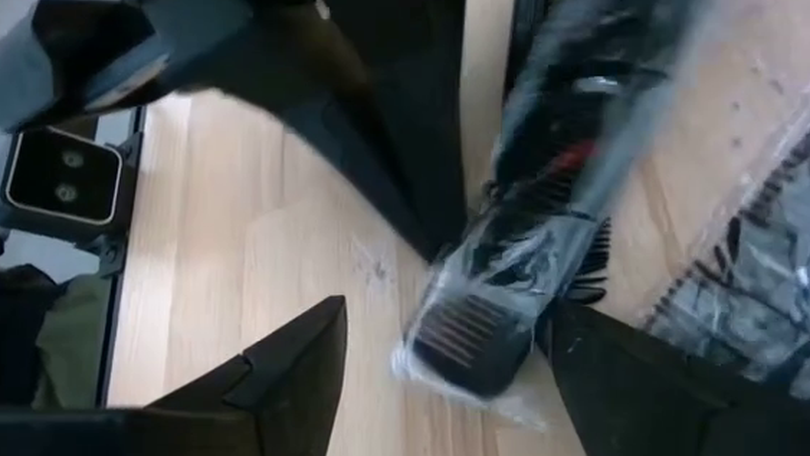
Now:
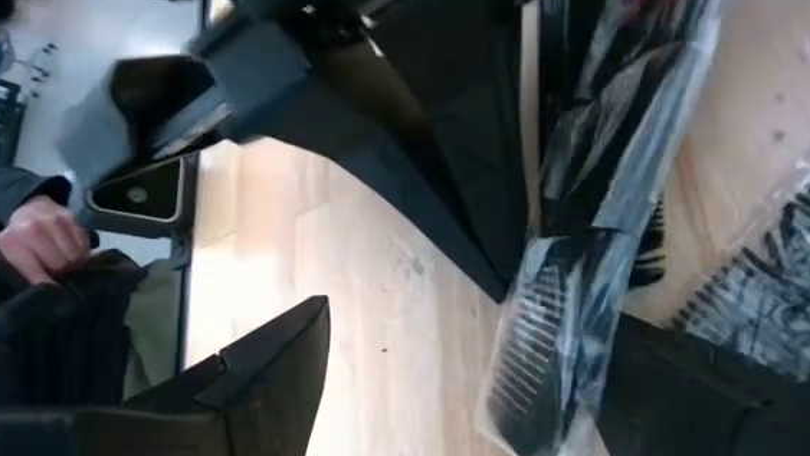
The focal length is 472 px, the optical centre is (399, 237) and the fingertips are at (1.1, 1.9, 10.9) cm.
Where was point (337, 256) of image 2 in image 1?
[291, 263]
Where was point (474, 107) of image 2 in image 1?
[412, 79]
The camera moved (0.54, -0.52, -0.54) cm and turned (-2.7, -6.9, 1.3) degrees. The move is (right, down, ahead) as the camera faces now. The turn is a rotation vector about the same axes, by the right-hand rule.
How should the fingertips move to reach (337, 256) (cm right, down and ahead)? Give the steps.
Same point in image 1: (291, 263)
Lens distortion: small
Corrected for the turn = (291, 263) rotated by (2.7, 6.9, -1.3) degrees = (350, 242)
Disparity in y = 242 - 256 = -14 px
Pixels from centre = 242 - 237 = 5 px
Depth = (focal length × move down - pixels from centre × move ahead) / disparity = (472 × (-0.52) - 5 × (-0.54)) / (-14) = (-245.44 - (-2.7)) / (-14) = -242.74 / (-14) = 17.3 cm
Right of the camera = (x - centre x) × depth / focal length = (337 - 399) × 17.3 / 472 = -2.3 cm
Down from the camera = (y - centre y) × depth / focal length = (256 - 237) × 17.3 / 472 = 0.7 cm
From the fingertips = (right, down, depth) - fingertips = (-2.3, 0.7, 17.3) - (1.1, 1.9, 10.9) = (-3.4, -1.2, 6.4) cm
Between the fingers? no
